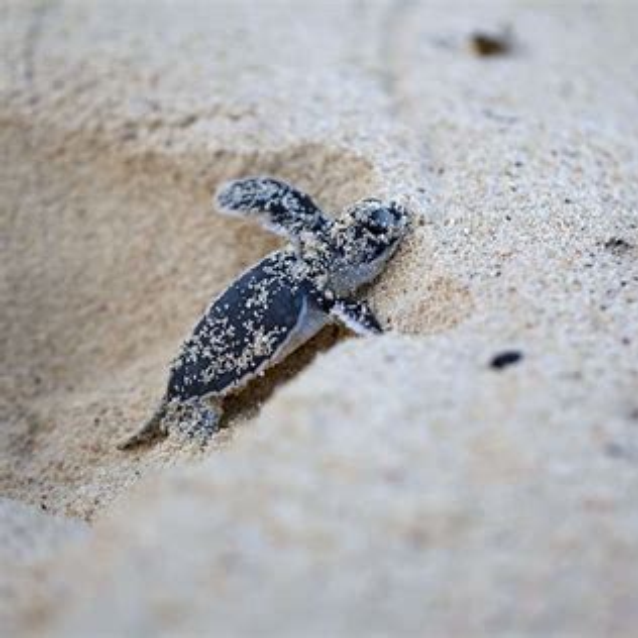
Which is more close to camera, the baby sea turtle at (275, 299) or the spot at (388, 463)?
the spot at (388, 463)
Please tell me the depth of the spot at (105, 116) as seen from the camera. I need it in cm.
39.7 centimeters
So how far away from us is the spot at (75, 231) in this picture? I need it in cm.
38.9 centimeters
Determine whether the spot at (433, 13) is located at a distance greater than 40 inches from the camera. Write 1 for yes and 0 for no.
0
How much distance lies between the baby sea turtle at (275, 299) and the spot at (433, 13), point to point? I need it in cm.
16.3 centimeters
